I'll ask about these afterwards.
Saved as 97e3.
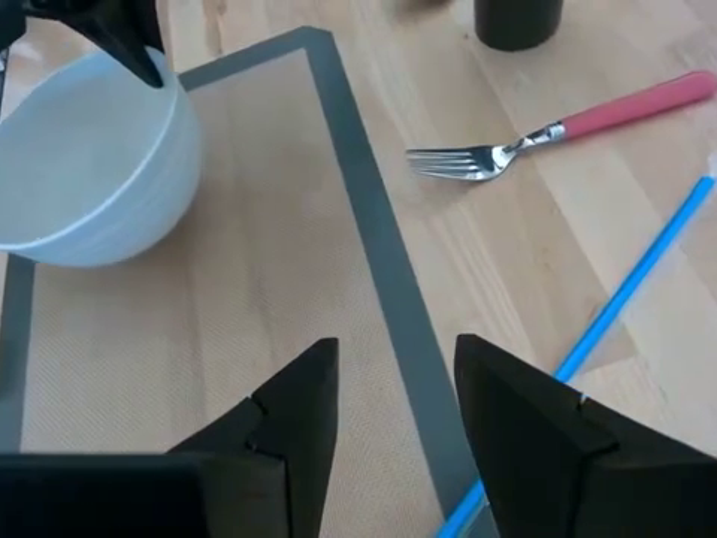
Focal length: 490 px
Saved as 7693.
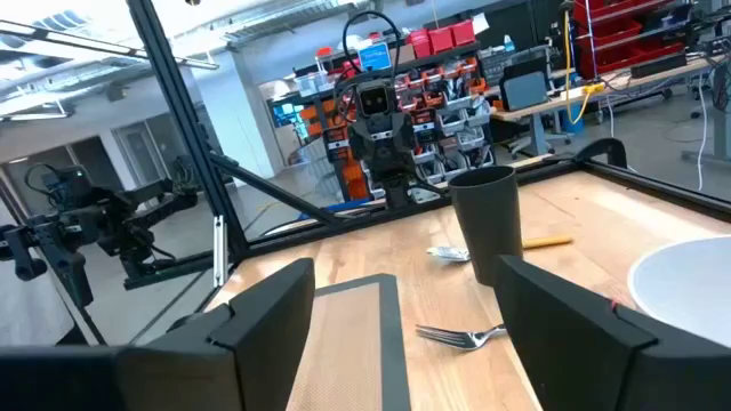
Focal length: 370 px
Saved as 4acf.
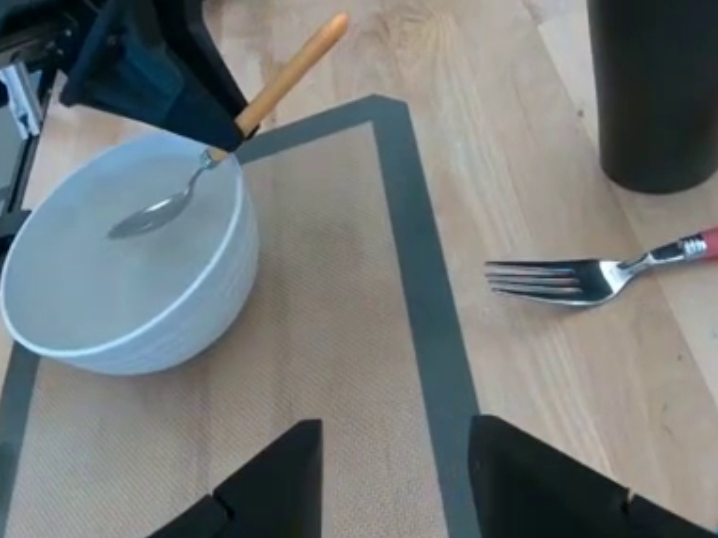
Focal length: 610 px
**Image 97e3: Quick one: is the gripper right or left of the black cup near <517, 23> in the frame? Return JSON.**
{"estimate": "left"}

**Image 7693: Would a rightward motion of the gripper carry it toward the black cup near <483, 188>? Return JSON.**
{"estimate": true}

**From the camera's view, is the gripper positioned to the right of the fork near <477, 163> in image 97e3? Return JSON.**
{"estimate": false}

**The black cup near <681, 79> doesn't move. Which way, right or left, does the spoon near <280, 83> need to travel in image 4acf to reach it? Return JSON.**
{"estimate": "right"}

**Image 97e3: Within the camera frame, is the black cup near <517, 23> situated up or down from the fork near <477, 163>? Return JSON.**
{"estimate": "up"}

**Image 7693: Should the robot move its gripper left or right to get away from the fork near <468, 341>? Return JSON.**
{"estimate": "left"}

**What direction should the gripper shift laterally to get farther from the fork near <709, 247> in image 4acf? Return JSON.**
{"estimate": "left"}

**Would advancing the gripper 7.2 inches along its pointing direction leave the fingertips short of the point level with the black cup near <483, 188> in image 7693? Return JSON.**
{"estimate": true}

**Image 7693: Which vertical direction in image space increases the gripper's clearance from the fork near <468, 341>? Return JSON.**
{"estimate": "up"}

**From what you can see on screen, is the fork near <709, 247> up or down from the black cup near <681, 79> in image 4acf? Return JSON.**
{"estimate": "down"}

